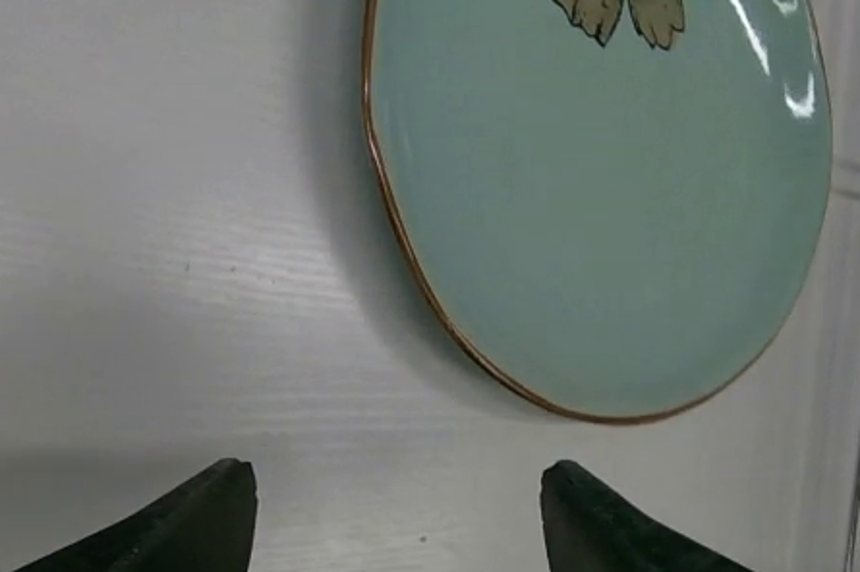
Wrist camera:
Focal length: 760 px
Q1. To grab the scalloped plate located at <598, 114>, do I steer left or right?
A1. right

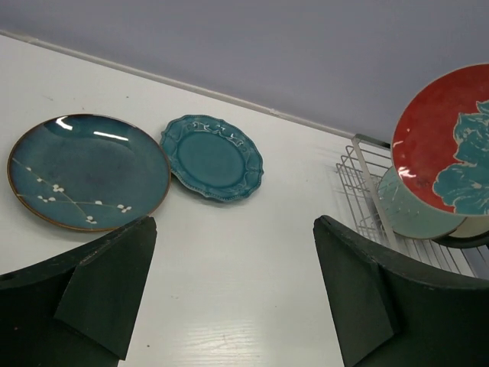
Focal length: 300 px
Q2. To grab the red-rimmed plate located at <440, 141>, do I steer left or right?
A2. right

